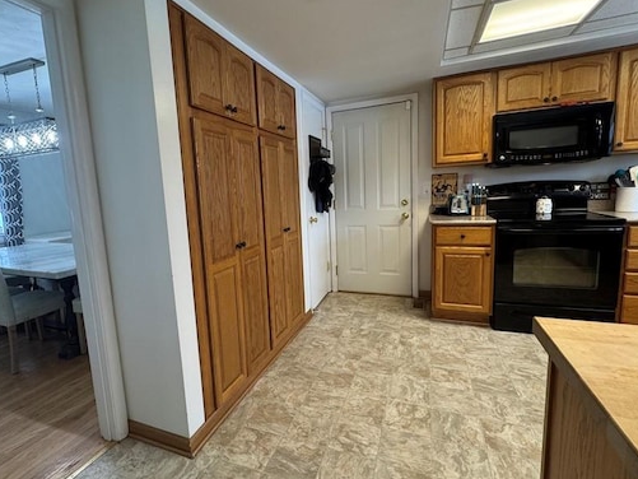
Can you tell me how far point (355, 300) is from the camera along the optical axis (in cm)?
369

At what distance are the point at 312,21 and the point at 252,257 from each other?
1.41m

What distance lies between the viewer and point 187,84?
4.93 feet

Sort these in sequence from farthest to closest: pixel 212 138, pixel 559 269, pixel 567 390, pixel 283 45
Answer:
pixel 559 269
pixel 283 45
pixel 212 138
pixel 567 390

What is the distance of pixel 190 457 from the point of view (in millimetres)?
1537

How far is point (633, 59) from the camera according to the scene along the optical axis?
260 cm

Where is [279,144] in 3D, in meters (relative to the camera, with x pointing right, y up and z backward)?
(-0.31, 0.72, -2.49)

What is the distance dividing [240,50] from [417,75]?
165 centimetres

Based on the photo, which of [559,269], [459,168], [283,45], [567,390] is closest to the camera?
[567,390]

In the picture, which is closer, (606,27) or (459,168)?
(606,27)

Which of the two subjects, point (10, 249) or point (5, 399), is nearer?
point (5, 399)

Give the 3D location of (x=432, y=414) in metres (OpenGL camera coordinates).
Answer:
(0.59, -0.94, -1.87)

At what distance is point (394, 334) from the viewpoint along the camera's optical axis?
9.34 ft

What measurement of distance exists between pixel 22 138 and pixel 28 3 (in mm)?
1975

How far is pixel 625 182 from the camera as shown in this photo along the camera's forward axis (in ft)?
9.69

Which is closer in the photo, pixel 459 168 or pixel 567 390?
pixel 567 390

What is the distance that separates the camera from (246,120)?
202cm

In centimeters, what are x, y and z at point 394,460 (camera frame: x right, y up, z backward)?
(33, -100, -156)

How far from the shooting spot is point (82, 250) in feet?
4.86

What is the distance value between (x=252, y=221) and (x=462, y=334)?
6.40 feet

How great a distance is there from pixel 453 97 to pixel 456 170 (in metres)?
0.70

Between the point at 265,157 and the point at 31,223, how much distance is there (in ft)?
13.3

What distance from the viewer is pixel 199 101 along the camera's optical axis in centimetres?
157
